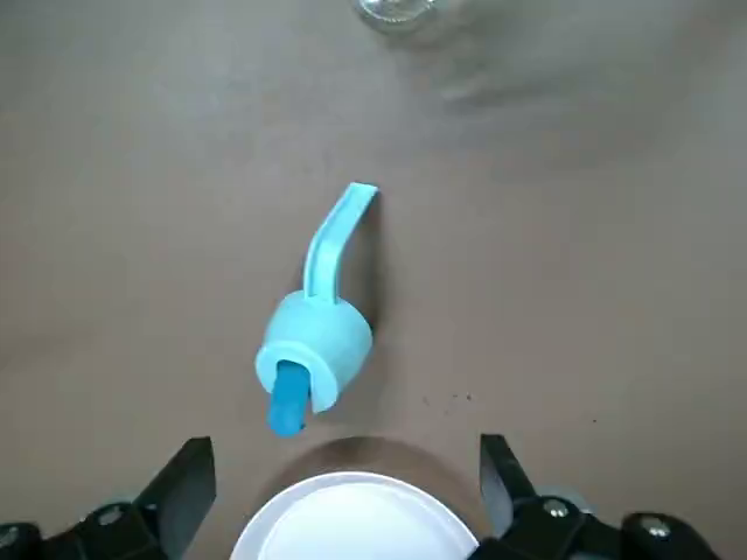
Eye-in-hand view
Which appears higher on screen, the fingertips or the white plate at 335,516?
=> The fingertips.
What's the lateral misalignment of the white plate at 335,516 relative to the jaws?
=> Left by 1.9 cm.
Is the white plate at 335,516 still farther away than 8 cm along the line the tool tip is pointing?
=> Yes.
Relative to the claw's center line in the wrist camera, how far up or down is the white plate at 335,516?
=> Down by 12.1 cm.
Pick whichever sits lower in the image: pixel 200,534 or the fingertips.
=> Pixel 200,534.
